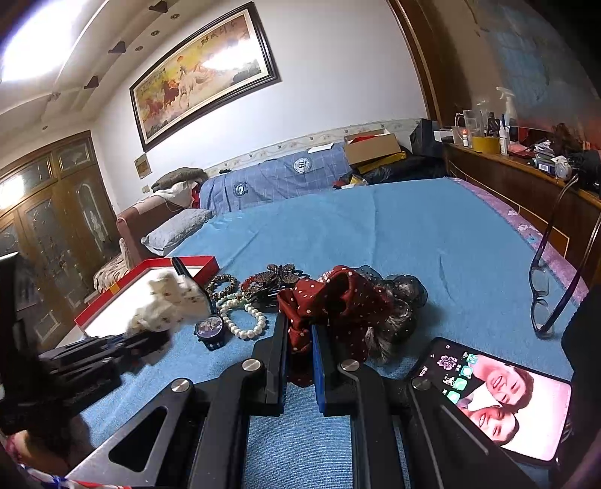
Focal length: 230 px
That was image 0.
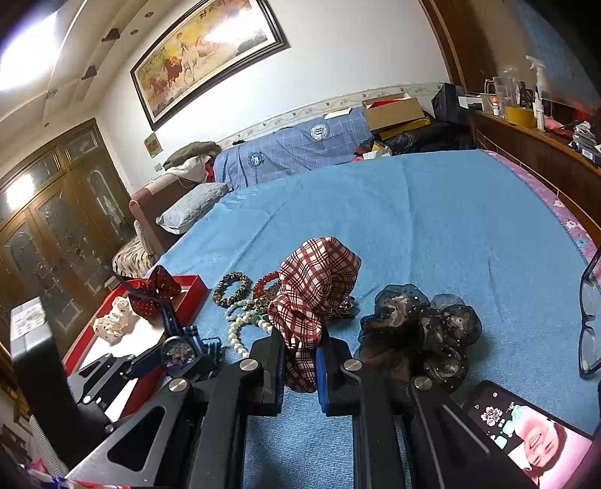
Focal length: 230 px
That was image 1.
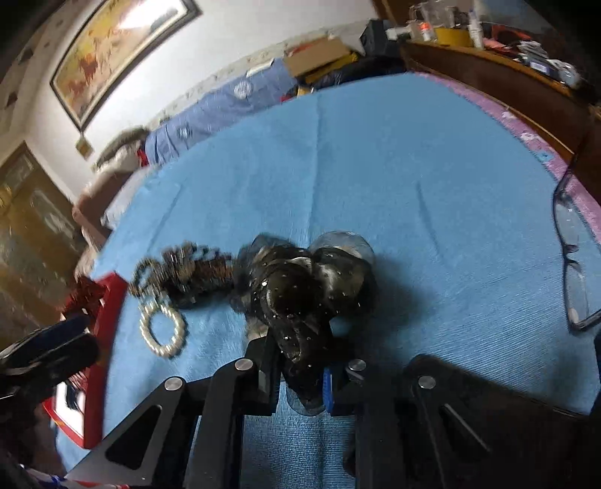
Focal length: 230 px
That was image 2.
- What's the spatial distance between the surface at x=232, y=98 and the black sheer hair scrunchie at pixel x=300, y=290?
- 1.64 m
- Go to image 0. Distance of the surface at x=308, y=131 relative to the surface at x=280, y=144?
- 0.28 m
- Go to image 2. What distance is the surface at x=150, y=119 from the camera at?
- 1.52 m
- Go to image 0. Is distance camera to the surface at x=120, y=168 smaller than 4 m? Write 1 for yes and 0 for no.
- 1
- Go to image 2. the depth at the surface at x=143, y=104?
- 1.38 m
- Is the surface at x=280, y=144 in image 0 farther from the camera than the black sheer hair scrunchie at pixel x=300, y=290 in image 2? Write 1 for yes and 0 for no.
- 1
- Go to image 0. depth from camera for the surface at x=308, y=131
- 1.72 m
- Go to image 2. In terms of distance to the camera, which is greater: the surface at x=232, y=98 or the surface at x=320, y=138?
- The surface at x=232, y=98
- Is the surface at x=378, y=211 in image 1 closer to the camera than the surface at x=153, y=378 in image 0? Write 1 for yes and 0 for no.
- 0
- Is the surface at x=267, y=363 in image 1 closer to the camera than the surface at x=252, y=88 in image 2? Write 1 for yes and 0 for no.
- 1
